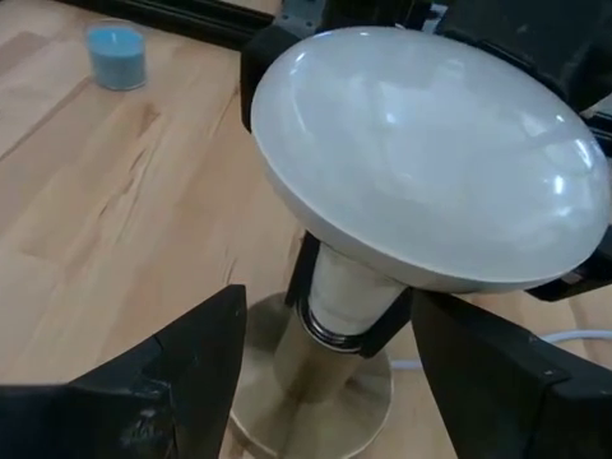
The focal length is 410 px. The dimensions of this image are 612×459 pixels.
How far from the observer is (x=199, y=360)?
0.07m

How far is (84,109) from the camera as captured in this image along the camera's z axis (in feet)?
1.15

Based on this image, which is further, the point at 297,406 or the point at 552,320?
the point at 552,320

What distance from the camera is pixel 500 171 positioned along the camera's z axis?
0.09 meters

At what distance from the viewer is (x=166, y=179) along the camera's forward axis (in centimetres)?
31.7

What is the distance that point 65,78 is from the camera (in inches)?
14.60

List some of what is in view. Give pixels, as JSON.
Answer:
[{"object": "dome", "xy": [427, 161]}]

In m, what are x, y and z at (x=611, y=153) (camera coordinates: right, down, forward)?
(0.357, -0.089, 0.487)

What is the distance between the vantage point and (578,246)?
8.8 centimetres

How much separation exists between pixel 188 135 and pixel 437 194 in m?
0.31

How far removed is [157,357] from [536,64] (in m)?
0.15

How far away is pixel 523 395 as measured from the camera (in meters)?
0.06

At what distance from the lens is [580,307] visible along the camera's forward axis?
0.32 meters

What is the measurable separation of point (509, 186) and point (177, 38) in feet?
1.53

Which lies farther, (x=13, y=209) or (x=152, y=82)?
(x=152, y=82)

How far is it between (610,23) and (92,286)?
0.28 metres

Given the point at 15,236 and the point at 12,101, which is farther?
the point at 12,101

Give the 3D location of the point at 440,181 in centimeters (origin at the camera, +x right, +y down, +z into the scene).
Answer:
(2.8, -1.0, 8.6)
